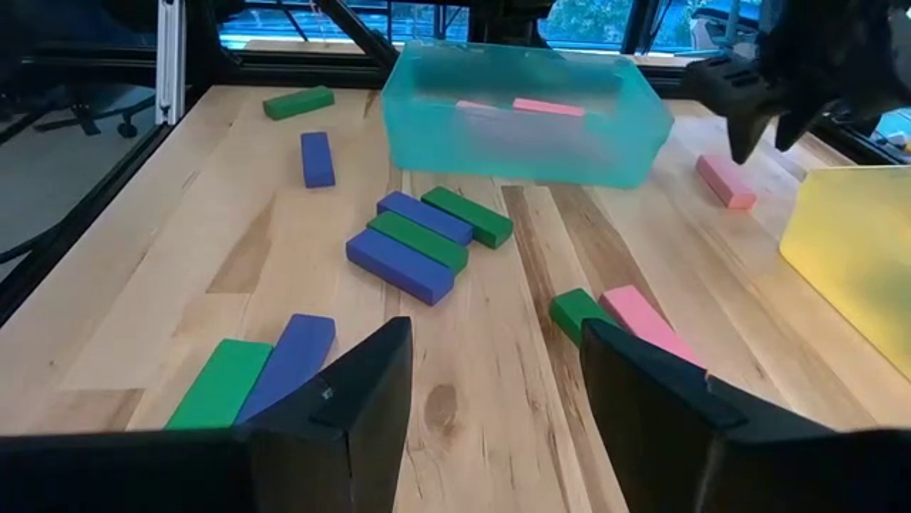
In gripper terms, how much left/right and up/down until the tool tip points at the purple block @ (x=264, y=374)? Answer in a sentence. Move 0.113 meters to the left and 0.083 meters down to align with the purple block @ (x=264, y=374).
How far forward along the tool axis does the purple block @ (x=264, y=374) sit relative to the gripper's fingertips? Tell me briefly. Roughly 0.103 meters ahead of the tips.
